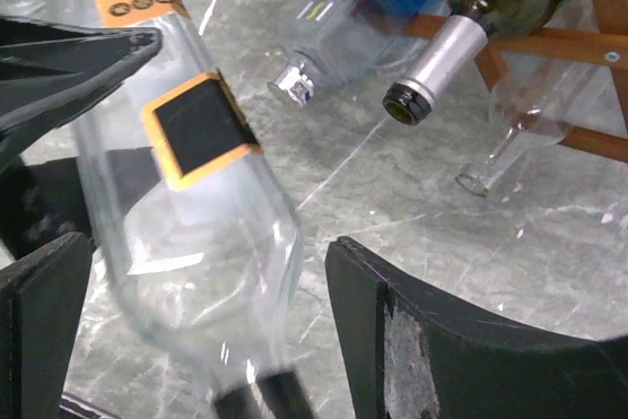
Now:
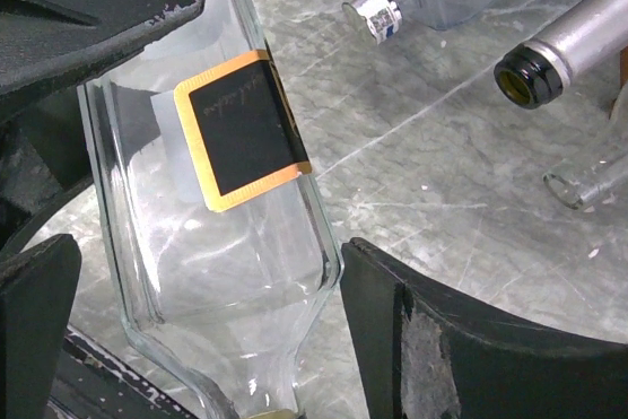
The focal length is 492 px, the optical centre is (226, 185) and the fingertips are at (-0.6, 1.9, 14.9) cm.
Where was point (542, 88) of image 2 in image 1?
[416, 109]
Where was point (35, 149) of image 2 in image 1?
[58, 213]
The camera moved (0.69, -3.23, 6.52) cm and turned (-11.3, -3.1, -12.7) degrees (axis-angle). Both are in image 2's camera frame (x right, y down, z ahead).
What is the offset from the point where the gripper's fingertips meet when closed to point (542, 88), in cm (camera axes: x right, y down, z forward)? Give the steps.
Match in image 1: (416, 109)
Lens distortion: small
Corrected for the turn = (416, 109) rotated by (11.3, 3.1, 12.7) degrees = (480, 54)
Disparity in x = 480 - 542 = -62 px
Pixels from centre = 480 - 226 = 254 px
Depth = (focal length * move right - pixels from centre * move ahead) / disparity = (492 * 0.69 - 254 * 6.52) / (-62) = (339.48 - 1656.08) / (-62) = -1316.6 / (-62) = 21.2 cm
Right of the camera = (x - centre x) * depth / focal length = (542 - 226) * 21.2 / 492 = 13.6 cm
Down from the camera = (y - centre y) * depth / focal length = (88 - 185) * 21.2 / 492 = -4.2 cm
Offset = (right, down, depth) - fingertips = (13.6, -4.2, 21.2) - (-0.6, 1.9, 14.9) = (14.2, -6.1, 6.3) cm
Is that point where the fingertips would close? no
